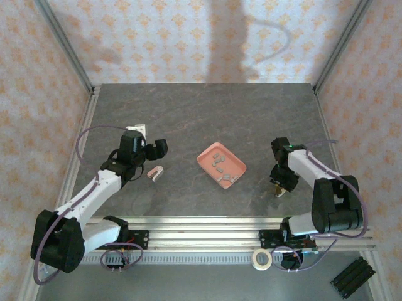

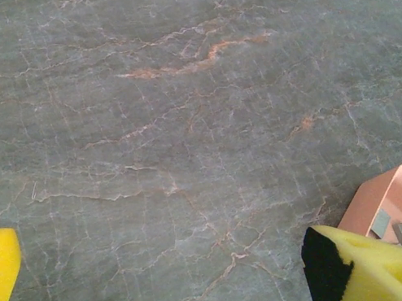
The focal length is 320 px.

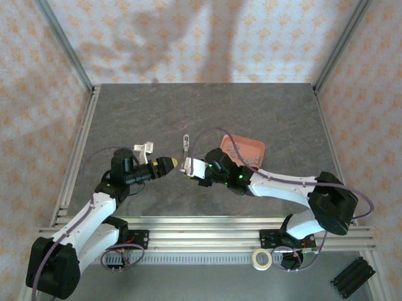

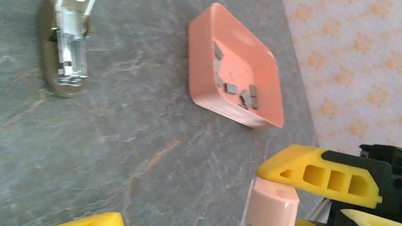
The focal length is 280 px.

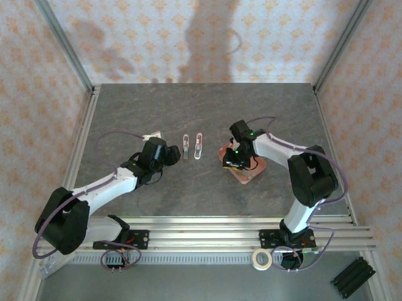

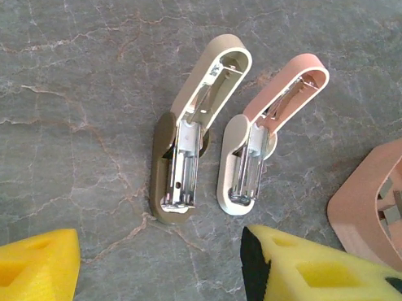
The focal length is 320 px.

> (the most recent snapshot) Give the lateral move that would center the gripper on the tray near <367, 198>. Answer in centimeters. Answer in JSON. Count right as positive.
{"right_cm": 15.1}
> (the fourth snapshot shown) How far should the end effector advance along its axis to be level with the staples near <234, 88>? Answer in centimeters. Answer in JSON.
{"result_cm": 32.0}
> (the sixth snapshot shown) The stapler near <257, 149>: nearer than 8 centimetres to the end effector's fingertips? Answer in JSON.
{"result": false}
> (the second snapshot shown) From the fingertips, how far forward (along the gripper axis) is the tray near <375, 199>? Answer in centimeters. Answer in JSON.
{"result_cm": 13.4}
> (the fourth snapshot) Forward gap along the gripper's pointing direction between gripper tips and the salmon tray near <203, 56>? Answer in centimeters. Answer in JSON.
{"result_cm": 25.2}
